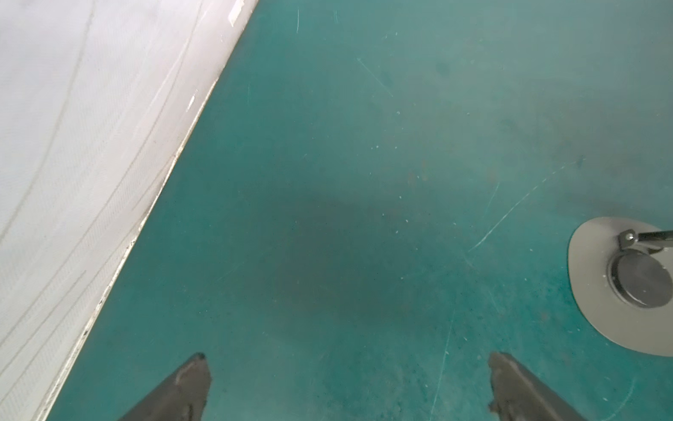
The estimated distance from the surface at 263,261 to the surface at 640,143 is 30.7 centimeters.
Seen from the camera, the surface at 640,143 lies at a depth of 21.7 centimeters.
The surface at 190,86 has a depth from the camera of 29.5 centimeters.
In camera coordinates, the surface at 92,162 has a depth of 22.4 centimeters.
